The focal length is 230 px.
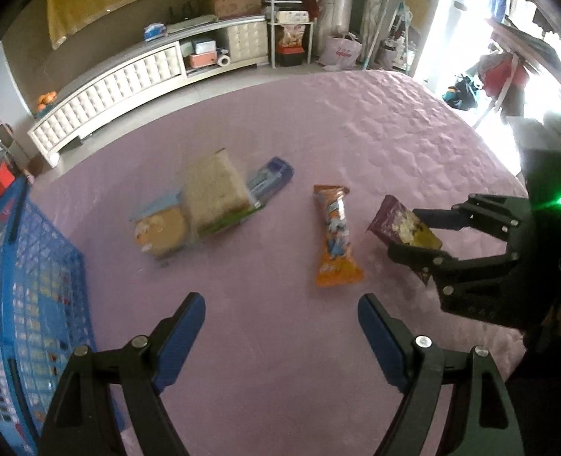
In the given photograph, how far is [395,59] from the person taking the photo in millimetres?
1416

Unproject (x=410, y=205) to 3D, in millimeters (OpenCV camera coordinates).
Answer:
(144, -25, 222)

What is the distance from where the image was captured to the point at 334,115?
0.978 ft

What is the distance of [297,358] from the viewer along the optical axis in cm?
15.3

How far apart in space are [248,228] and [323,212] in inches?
2.72

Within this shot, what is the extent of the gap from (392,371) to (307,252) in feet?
0.449

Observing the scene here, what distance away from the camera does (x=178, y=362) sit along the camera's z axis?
0.235 ft

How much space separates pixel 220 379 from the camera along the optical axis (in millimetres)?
144

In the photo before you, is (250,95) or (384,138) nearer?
(384,138)

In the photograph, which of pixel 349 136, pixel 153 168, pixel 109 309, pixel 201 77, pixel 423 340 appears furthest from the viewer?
pixel 201 77

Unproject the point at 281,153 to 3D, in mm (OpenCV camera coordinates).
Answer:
(1, -86, 255)

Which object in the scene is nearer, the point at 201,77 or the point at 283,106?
the point at 283,106

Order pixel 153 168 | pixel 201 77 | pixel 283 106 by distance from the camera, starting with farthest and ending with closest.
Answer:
pixel 201 77
pixel 283 106
pixel 153 168

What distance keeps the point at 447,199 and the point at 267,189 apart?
222mm

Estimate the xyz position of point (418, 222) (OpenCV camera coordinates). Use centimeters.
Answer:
(12.0, -0.6, 17.3)

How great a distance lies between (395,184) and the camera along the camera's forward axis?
0.773 ft

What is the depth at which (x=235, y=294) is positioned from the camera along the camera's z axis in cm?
17.8

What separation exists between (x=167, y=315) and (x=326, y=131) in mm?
279

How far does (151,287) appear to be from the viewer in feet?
0.584

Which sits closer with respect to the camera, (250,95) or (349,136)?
(349,136)

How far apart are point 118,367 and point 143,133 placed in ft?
1.132

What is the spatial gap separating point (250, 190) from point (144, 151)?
0.187 metres

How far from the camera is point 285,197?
0.225 m
